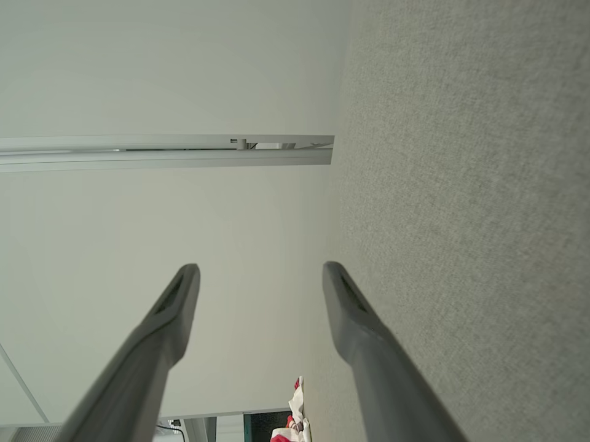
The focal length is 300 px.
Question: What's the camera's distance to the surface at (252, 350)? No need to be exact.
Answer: About 94cm

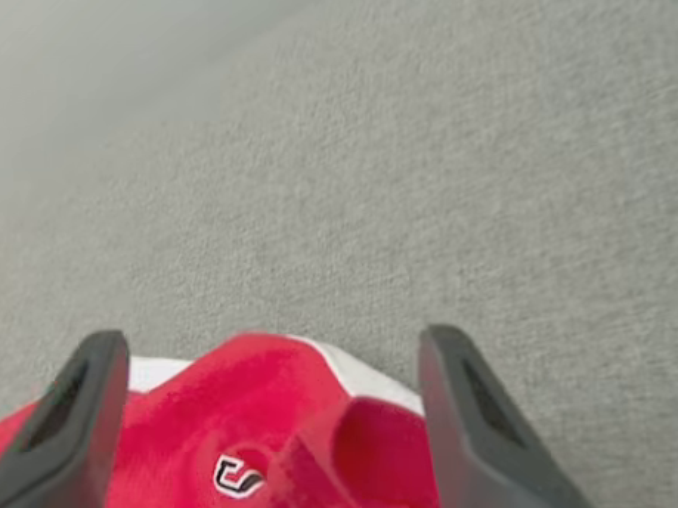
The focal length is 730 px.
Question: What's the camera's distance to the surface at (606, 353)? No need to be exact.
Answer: About 17cm

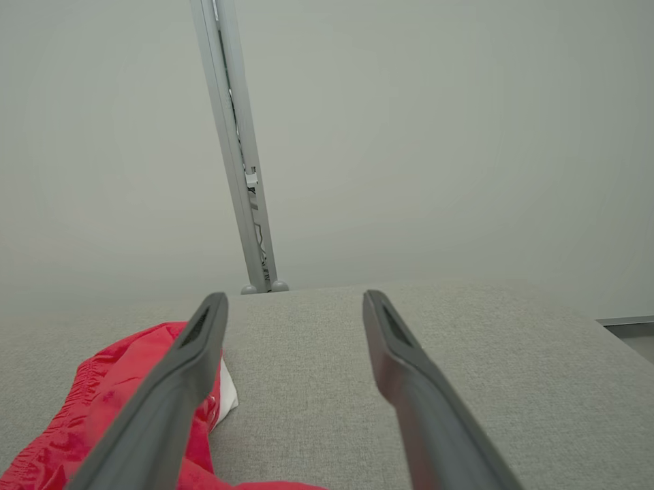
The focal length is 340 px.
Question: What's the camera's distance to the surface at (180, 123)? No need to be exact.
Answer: About 62cm

